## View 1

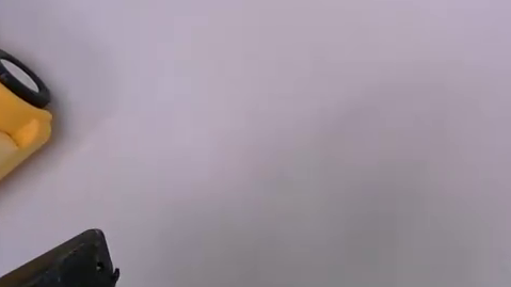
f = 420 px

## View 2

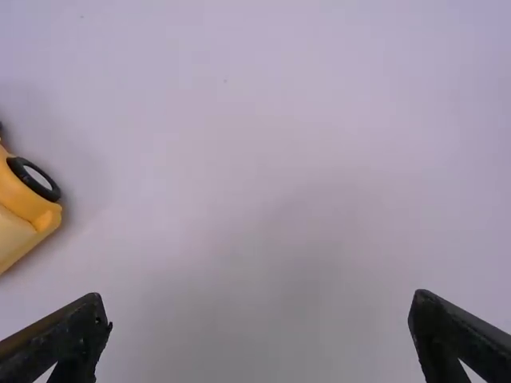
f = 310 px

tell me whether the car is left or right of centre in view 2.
left
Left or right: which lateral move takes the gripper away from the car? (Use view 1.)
right
